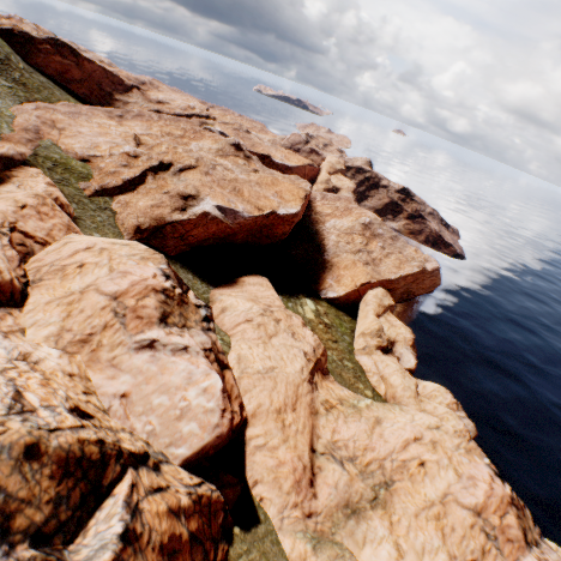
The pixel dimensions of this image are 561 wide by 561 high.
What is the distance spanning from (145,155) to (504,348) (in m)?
60.7

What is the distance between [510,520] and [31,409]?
89.5 ft

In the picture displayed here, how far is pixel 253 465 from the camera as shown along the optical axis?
2387 centimetres

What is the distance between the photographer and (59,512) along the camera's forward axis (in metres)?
12.1

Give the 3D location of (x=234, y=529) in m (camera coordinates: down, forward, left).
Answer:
(12.26, 20.50, 2.36)

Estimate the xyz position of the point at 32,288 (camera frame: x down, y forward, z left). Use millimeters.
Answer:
(397, 23020, 15118)

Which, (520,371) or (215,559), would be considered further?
(520,371)

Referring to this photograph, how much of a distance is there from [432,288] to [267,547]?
51.5 metres

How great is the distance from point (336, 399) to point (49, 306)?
21.5 metres

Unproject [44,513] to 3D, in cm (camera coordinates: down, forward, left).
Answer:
(666, 1162, 683)

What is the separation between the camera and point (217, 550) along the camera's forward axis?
725 inches

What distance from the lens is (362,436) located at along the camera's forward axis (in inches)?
1122

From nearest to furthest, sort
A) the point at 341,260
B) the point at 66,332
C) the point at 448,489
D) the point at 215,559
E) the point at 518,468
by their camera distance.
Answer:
the point at 215,559 < the point at 66,332 < the point at 448,489 < the point at 518,468 < the point at 341,260

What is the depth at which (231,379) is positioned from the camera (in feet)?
84.7

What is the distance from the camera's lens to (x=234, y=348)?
30.3 meters

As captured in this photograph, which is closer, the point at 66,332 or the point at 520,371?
the point at 66,332

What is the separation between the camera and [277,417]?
26.3m

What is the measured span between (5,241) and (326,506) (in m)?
25.3

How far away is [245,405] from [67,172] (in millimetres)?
29947

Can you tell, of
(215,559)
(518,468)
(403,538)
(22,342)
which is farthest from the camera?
(518,468)

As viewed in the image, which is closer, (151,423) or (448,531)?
(151,423)

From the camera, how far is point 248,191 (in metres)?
51.1

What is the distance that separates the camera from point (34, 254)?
25640 mm
